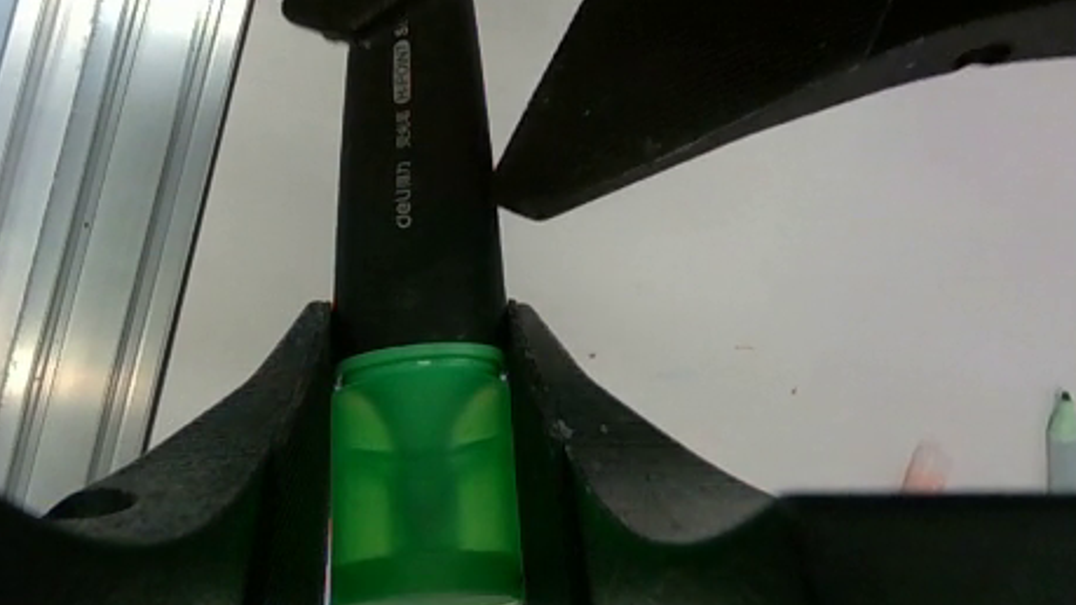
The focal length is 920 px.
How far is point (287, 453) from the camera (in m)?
0.091
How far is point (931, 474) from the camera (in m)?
0.558
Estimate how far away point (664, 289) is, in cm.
48.5
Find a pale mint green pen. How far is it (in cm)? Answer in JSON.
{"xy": [1063, 432], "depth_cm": 59.9}
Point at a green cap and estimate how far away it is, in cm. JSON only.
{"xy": [423, 439], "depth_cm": 12.4}
